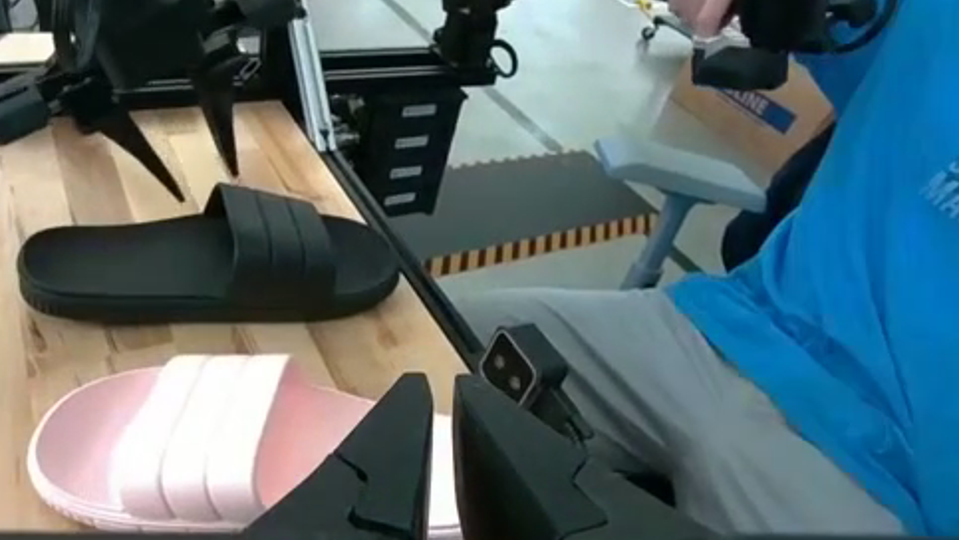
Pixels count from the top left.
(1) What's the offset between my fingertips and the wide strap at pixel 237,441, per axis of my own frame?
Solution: Travel 86 millimeters to the left, 116 millimeters down and 170 millimeters forward.
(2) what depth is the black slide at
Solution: It's roughly 420 millimeters from the lens.
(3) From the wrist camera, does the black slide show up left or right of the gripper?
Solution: Going by the photo, left.
